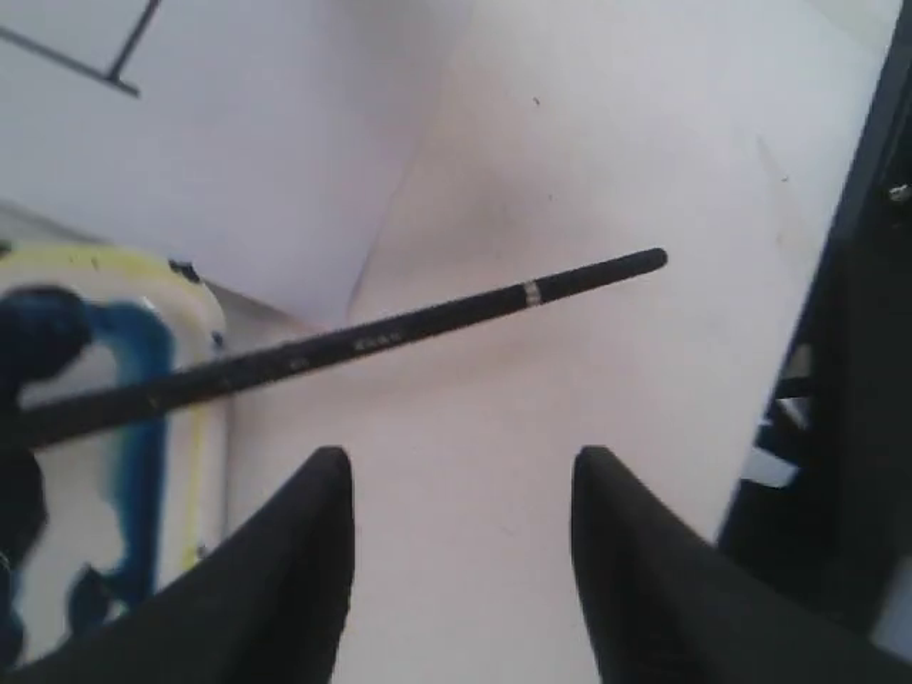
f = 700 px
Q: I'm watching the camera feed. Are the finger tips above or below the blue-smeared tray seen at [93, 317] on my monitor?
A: below
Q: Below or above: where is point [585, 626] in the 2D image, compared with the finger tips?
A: below
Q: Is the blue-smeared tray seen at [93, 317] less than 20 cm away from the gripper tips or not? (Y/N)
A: Y
